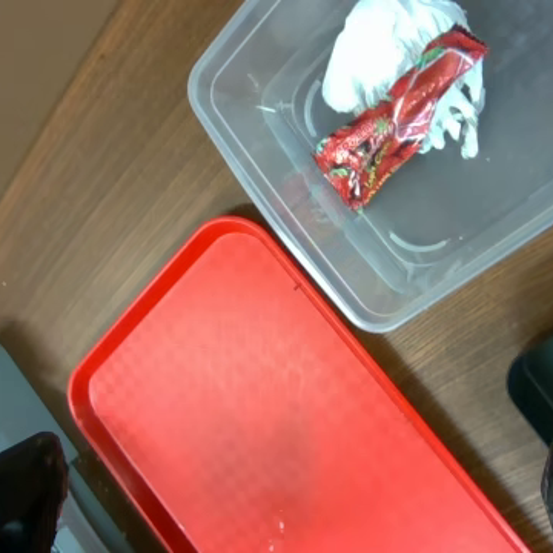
<question>What is the depth value of the red tray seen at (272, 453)? I need it in millimetres.</question>
<answer>429mm.</answer>
<question>Side offset from my fingertips to the red tray? I need it in millimetres.</question>
<answer>29mm left.</answer>
